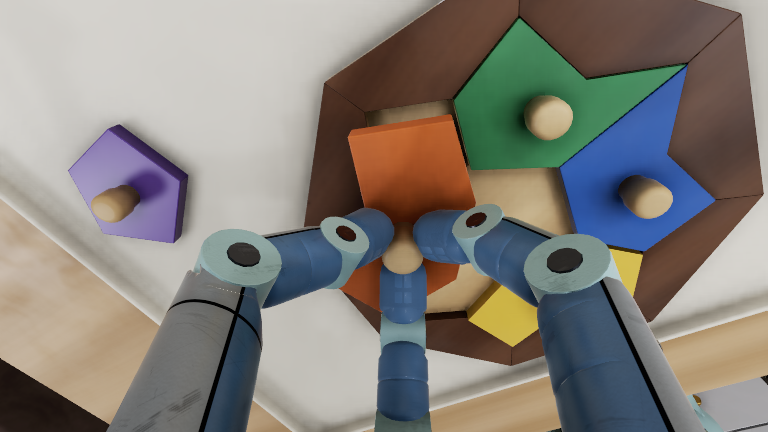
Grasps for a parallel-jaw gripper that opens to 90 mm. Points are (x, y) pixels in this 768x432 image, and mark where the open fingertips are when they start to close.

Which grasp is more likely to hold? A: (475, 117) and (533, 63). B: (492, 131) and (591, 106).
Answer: B

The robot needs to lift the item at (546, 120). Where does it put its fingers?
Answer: [[507, 150], [575, 70]]

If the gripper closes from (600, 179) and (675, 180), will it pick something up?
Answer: Yes

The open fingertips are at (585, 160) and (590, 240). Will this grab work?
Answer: No

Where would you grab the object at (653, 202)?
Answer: [[599, 219], [673, 155]]

